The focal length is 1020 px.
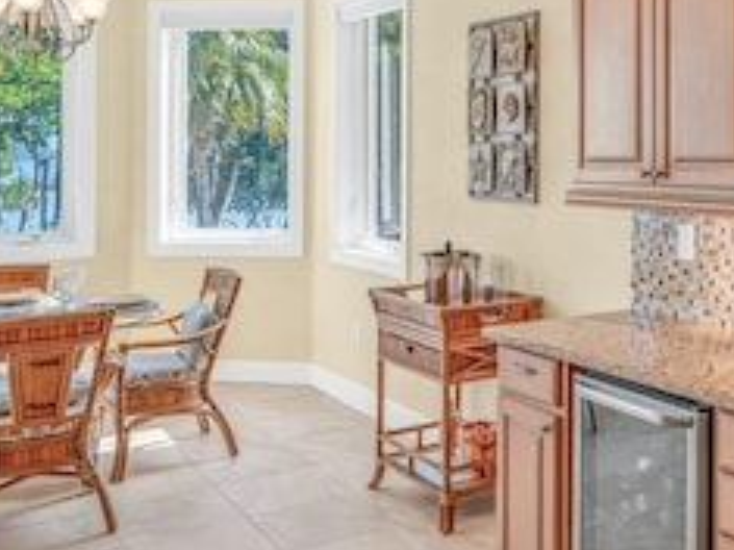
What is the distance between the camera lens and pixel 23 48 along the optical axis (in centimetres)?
515

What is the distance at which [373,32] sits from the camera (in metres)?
5.86

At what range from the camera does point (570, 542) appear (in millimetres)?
3035

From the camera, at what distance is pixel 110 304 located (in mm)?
4714

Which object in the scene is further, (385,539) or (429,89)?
(429,89)

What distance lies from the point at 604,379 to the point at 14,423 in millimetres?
2425

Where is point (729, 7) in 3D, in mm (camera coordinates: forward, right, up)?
(2562, 968, 717)

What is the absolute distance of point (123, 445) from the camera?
196 inches

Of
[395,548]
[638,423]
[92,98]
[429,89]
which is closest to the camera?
[638,423]

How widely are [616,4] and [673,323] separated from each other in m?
1.05

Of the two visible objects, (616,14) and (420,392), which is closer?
(616,14)

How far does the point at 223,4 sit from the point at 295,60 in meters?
0.63

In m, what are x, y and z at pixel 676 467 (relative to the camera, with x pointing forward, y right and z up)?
(2.50, 0.77, -0.48)

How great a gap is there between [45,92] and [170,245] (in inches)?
46.3

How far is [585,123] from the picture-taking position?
323 cm

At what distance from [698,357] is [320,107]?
13.0 feet

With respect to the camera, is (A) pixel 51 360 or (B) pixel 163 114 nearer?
(A) pixel 51 360

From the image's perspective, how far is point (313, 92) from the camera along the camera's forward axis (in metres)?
6.37

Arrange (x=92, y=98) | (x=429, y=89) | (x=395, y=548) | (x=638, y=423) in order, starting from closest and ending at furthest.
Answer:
(x=638, y=423) < (x=395, y=548) < (x=429, y=89) < (x=92, y=98)

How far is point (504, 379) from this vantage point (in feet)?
10.6

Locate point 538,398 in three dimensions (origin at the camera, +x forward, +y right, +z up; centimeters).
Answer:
(307, 52, -37)

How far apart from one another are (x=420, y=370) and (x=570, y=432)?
1.29 meters

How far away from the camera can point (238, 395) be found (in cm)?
648
